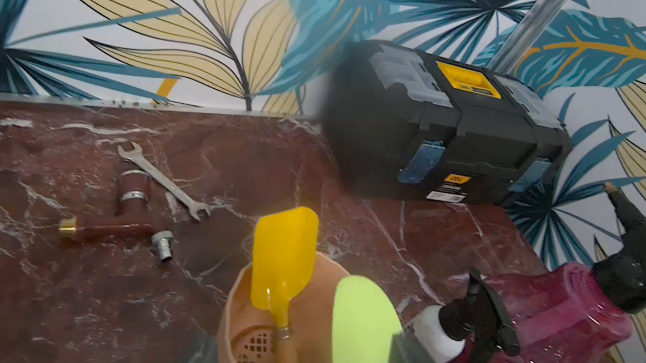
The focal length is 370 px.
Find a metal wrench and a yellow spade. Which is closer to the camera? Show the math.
Metal wrench: at (196, 207), depth ≈ 48.1 cm
Yellow spade: at (285, 232), depth ≈ 33.1 cm
Comparison: 33.1 < 48.1
Closer to the camera: yellow spade
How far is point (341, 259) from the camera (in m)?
0.52
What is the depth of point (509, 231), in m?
0.72
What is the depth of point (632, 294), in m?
0.36
